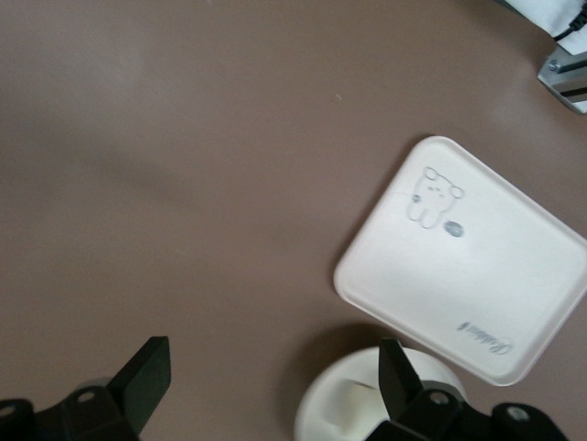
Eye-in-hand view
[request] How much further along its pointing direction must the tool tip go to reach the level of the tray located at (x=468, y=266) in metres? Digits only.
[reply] 0.284
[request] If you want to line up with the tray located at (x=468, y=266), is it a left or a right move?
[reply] right
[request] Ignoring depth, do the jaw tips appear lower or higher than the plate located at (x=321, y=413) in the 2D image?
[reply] higher
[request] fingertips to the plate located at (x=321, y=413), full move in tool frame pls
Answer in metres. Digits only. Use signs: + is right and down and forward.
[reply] (0.042, 0.201, 0.266)
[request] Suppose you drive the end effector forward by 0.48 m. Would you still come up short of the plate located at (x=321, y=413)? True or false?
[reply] false
